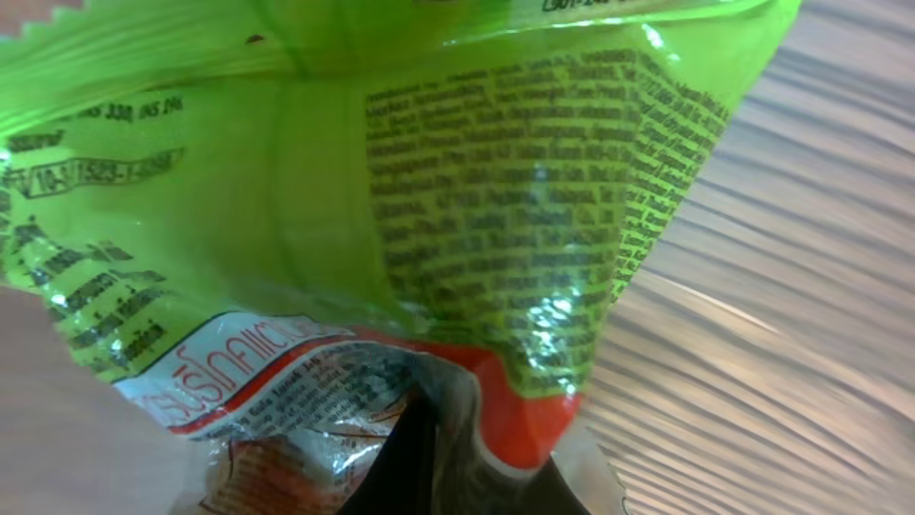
Input: Tell me if the tool tip is pointed at the packet at (340, 193) with no more than 2.9 cm of miss. (yes/no)
Output: no
